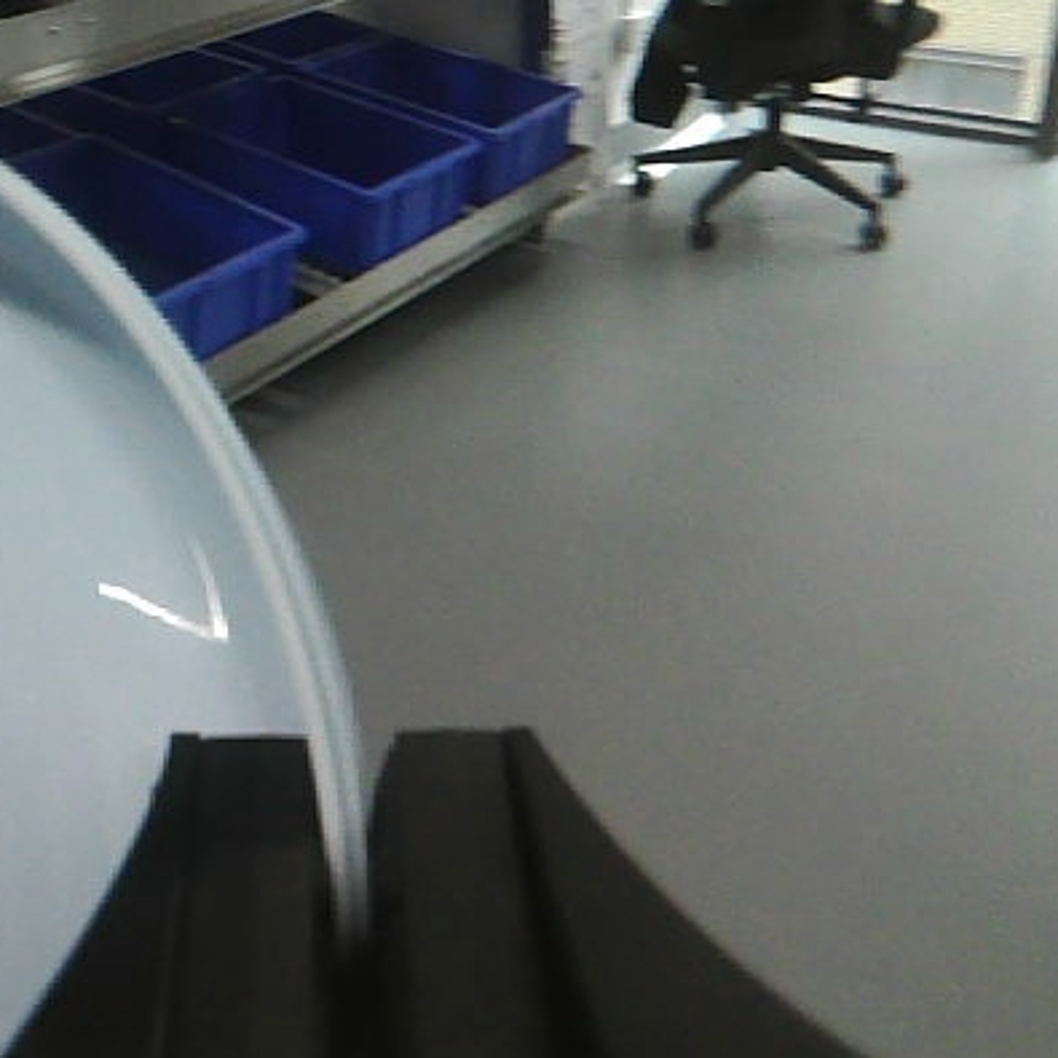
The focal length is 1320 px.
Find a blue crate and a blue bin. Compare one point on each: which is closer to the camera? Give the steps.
Blue crate: pixel (223, 295), depth ≈ 216.7 cm
Blue bin: pixel (330, 183), depth ≈ 247.7 cm
Compare the depths: 216.7 < 247.7
Closer to the camera: blue crate
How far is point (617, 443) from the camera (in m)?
2.208
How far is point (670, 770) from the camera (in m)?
1.539
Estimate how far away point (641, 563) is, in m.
1.905
